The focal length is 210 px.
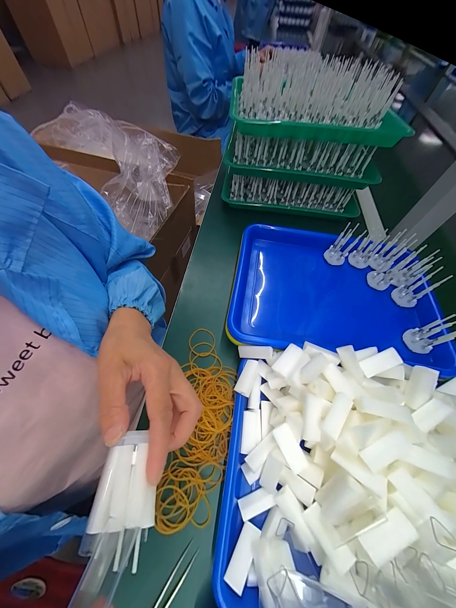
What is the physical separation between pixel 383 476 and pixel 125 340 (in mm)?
277

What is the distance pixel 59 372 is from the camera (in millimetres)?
196

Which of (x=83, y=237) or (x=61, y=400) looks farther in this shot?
(x=83, y=237)

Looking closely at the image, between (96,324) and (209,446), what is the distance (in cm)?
19.7

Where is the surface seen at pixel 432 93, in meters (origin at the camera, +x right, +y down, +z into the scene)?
(1.509, -1.553, 1.540)

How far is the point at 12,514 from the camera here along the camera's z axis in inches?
6.95

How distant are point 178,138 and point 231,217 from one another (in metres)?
0.628

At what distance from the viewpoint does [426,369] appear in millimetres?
247

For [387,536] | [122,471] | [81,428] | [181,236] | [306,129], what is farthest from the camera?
[181,236]

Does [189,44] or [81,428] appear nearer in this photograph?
[81,428]

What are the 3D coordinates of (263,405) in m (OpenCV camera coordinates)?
(0.047, 0.135, 0.279)

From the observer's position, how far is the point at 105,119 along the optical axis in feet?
2.530

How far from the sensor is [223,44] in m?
0.827

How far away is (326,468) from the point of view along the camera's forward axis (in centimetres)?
23.3

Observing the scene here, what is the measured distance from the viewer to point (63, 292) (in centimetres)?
19.0

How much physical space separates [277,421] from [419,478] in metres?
0.132

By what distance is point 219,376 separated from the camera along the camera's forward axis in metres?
0.299

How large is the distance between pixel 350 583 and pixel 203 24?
143.6 centimetres

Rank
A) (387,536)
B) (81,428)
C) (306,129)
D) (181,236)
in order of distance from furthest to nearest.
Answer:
(181,236)
(306,129)
(81,428)
(387,536)

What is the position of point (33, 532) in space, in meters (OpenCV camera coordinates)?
(-0.205, 0.240, 0.220)

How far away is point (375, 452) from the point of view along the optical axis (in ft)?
0.654

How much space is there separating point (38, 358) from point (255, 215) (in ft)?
1.589
